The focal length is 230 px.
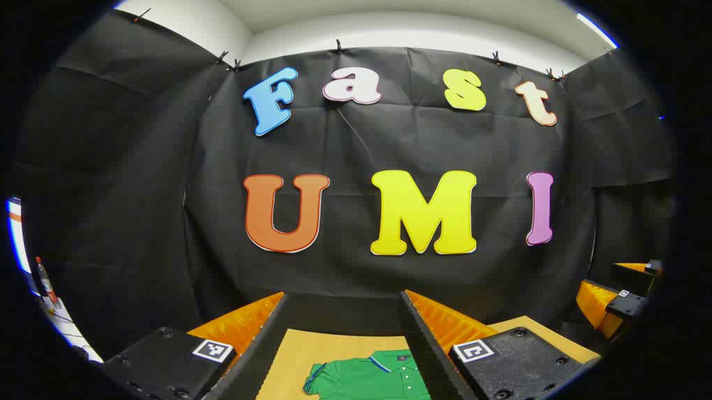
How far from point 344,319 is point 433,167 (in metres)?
0.657

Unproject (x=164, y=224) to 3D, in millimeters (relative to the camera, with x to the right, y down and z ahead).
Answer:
(-661, 91, 561)

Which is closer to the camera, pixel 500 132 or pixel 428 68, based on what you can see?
pixel 500 132

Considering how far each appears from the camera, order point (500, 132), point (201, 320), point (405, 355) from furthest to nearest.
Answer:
point (500, 132) > point (201, 320) > point (405, 355)

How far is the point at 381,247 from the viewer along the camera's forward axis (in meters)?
0.686

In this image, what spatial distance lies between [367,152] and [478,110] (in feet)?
1.773

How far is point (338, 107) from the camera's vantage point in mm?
825

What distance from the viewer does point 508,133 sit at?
0.738 metres

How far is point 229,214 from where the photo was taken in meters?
0.702

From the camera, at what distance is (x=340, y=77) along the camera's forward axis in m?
0.871

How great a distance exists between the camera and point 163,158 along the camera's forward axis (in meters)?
0.573

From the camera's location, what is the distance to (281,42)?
976 mm

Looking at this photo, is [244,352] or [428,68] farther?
[428,68]

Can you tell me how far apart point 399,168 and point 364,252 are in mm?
336

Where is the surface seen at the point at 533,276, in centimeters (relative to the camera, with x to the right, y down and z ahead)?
(66.4, 31.7, 59.1)

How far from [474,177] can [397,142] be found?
0.311 metres

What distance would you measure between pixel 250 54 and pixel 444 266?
5.222ft

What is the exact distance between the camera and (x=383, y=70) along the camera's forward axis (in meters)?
0.871

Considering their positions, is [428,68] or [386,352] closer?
[386,352]

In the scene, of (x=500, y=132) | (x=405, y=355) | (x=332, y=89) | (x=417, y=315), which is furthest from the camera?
(x=332, y=89)

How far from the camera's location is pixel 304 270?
680 millimetres

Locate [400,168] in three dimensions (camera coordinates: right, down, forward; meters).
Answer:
(0.150, -0.123, 0.741)

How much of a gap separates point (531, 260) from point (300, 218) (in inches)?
33.70
